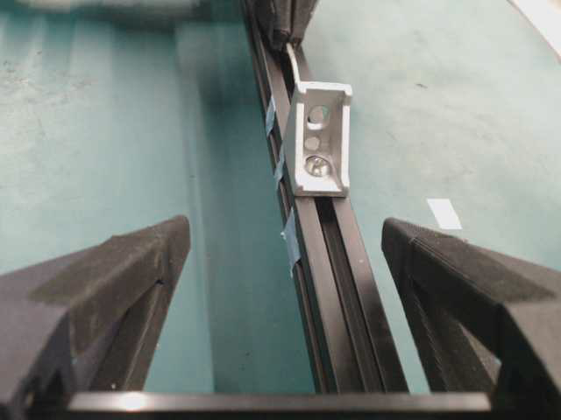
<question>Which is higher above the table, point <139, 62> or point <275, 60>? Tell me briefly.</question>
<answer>Point <275, 60> is higher.</answer>
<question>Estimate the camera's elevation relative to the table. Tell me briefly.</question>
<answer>It's 7 inches up.</answer>
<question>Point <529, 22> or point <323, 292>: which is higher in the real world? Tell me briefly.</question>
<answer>It's point <323, 292>.</answer>
